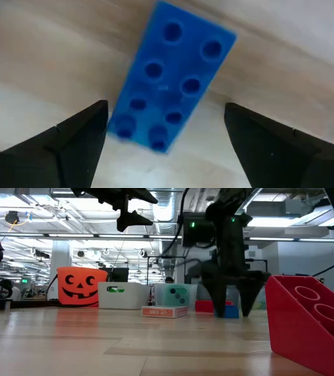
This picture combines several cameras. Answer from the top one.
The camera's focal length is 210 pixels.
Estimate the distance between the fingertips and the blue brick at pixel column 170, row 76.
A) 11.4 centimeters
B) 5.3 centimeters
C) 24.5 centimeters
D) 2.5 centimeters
D)
